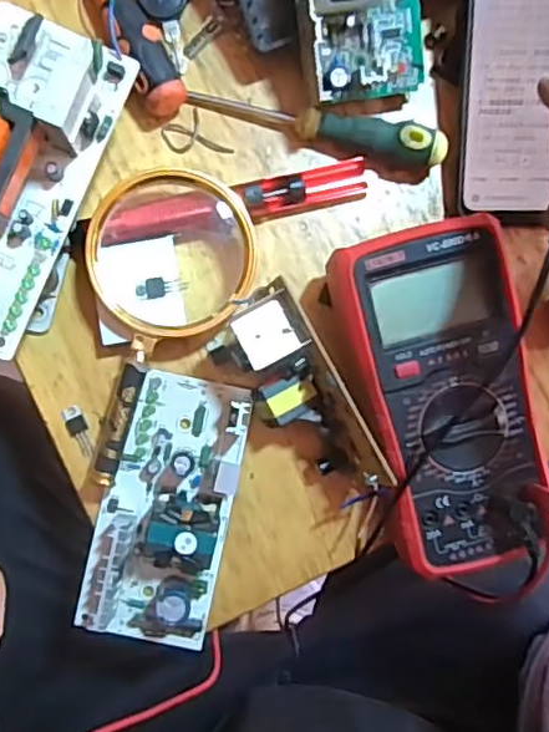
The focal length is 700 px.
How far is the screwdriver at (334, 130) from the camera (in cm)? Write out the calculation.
Opposite edges: (188, 104), (447, 138)
Real span parallel to the image plane ≈ 15.2 cm
Apparent span = √((447 - 188)² + (138 - 104)²) = 261 px
Depth = focal length · real span / apparent span = 700 · 15.2 / 261 = 40.8 cm
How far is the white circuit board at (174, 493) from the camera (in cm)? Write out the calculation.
Opposite edges: (194, 377), (137, 638)
Real span parallel to the image plane ≈ 14.3 cm
Apparent span = √((194 - 137)² + (638 - 377)²) = 267 px
Depth = focal length · real span / apparent span = 700 · 14.3 / 267 = 37.5 cm
